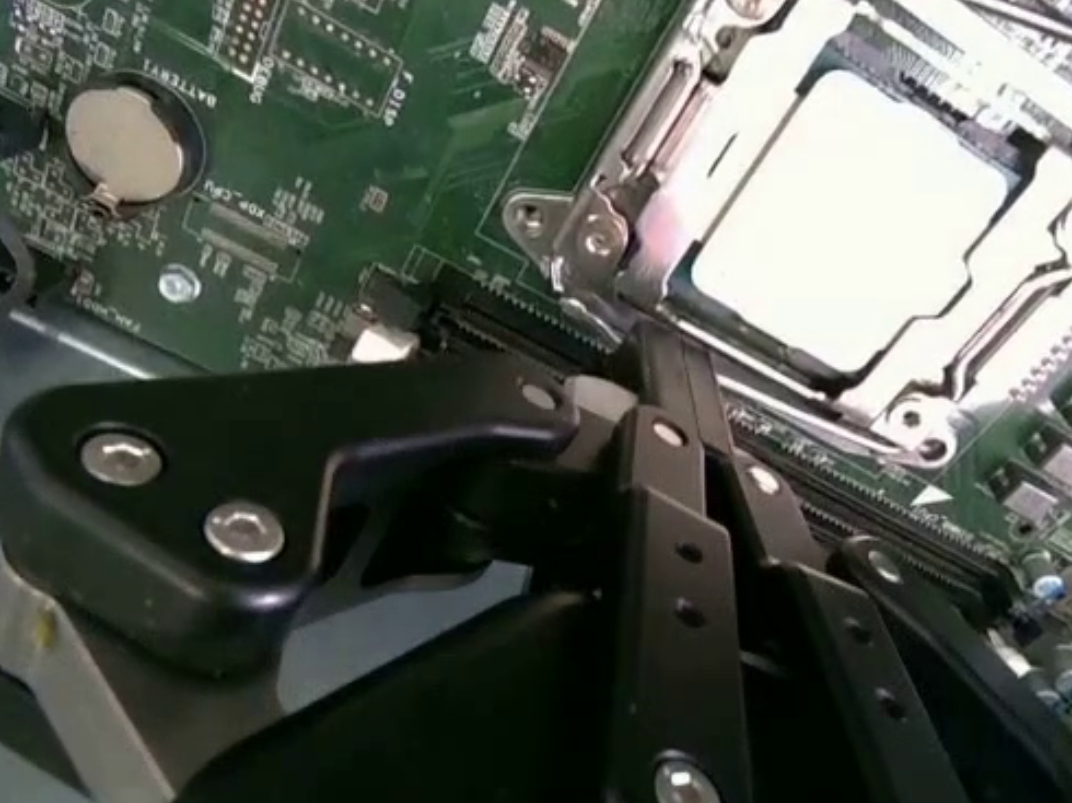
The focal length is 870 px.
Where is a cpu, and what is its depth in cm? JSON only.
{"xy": [843, 215], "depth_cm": 14.5}
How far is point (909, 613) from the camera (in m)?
0.109
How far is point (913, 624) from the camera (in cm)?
10.7
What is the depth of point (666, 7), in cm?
13.7
